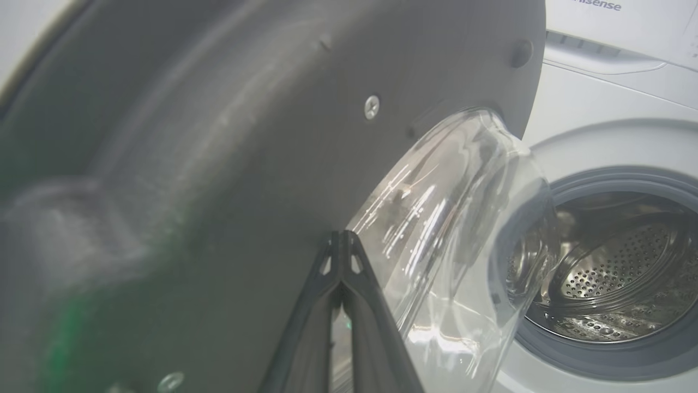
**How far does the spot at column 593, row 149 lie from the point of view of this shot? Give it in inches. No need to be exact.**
~13 inches

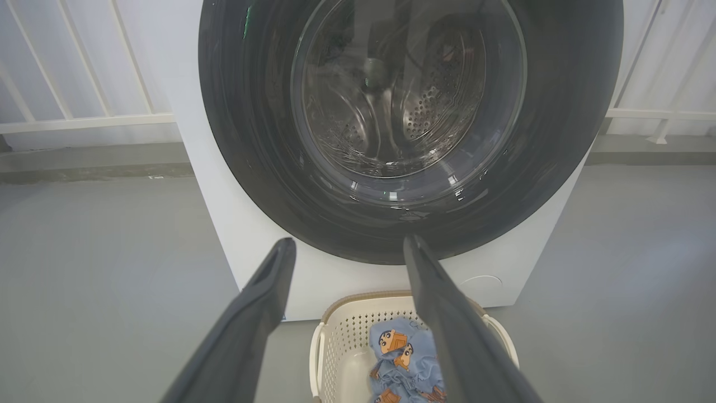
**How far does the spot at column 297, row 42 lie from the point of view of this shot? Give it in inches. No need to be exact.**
~12 inches

